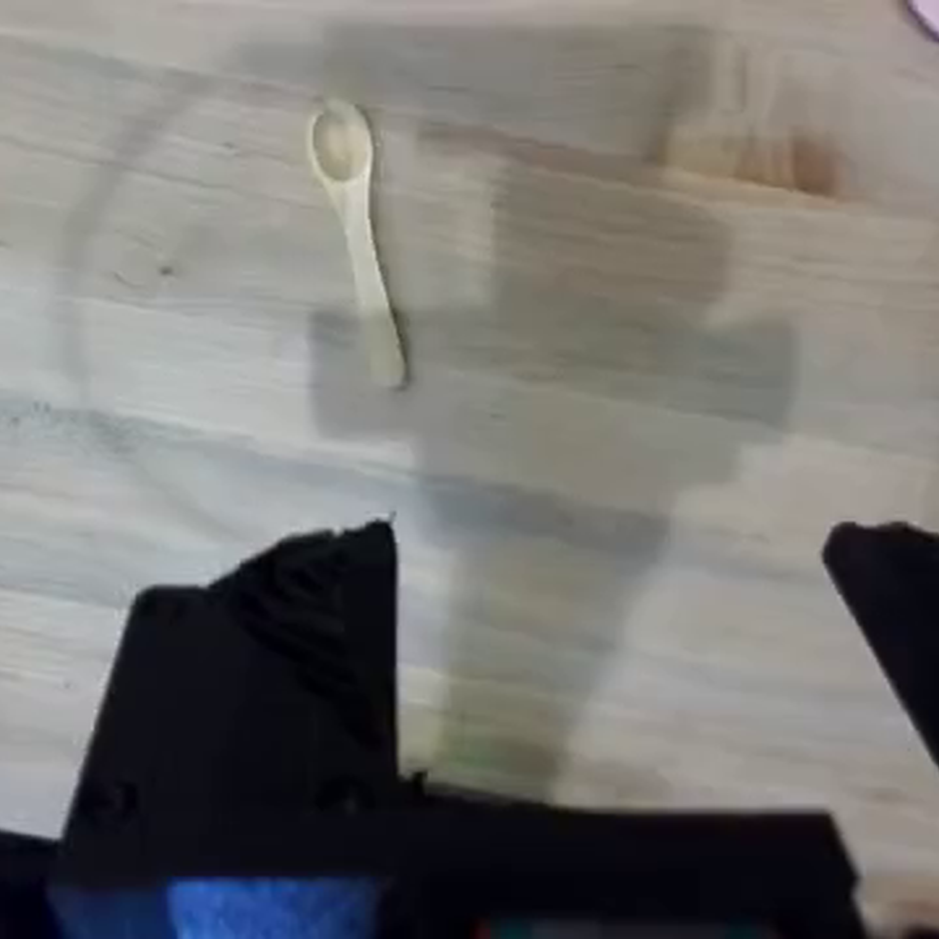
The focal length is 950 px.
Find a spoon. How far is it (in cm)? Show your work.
Location: (340, 131)
Endpoints: (333, 99), (374, 380)
Apparent size = sqrt((374 - 333)**2 + (380 - 99)**2) = 284 px
Actual size ~ 10.8 cm
Distance from the camera = focal length * actual size / apparent size = 950 * 10.8 / 284 = 36.1 cm
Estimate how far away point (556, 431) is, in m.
0.39
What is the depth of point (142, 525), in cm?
41.3
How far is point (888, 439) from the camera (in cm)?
39.0
